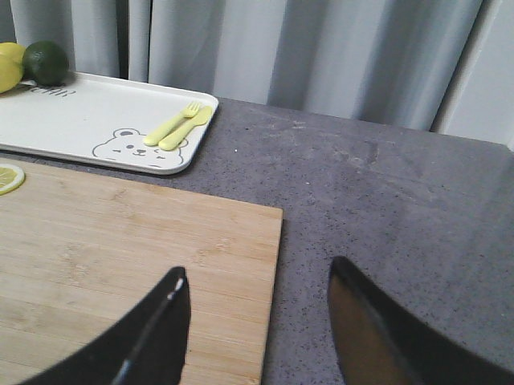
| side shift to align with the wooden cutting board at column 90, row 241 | 15 centimetres to the left |
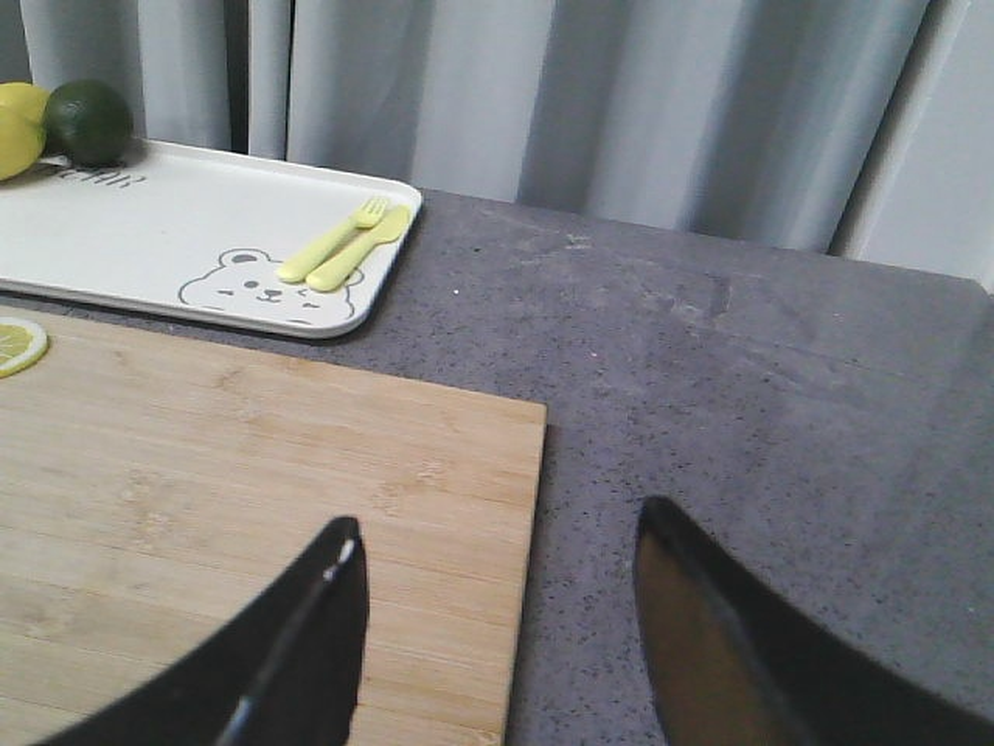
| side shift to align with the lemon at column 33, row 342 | 25 centimetres to the left |
